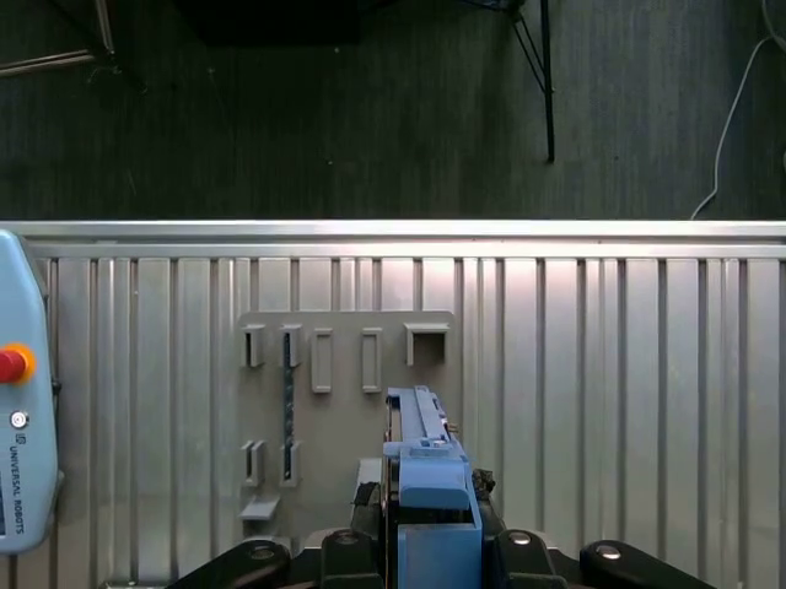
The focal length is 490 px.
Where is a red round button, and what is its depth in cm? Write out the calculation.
Location: (12, 361)
Endpoints: (13, 351), (13, 382)
Apparent size = 382 - 351 = 31 px
True size ≈ 2.7 cm
Distance = focal length × true size / apparent size = 490 × 2.7 / 31 = 42.7 cm
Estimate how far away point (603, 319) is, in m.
0.468
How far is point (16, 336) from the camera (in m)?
0.427
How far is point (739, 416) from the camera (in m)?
0.467
